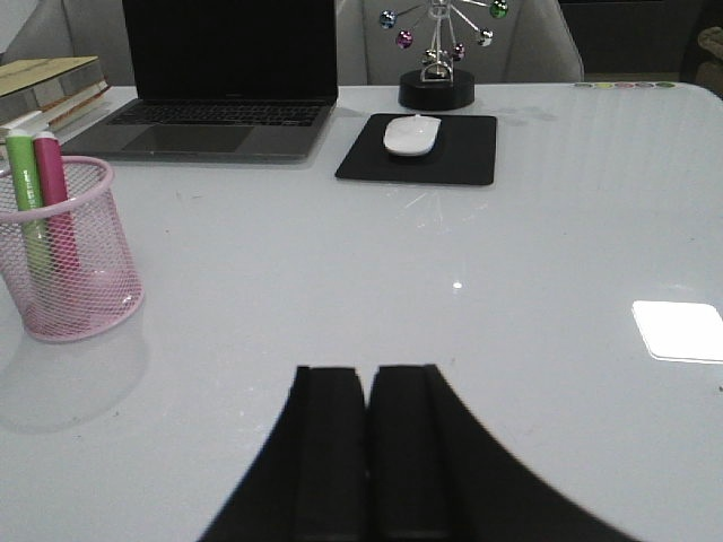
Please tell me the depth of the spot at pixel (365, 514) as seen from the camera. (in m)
0.077 m.

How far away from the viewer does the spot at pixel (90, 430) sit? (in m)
0.314 m.

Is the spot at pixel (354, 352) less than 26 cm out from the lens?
No.

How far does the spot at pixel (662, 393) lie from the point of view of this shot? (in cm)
31.8 cm.

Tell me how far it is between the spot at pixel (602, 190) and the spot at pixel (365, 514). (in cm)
52.3 cm.

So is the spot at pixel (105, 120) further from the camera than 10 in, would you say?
Yes.

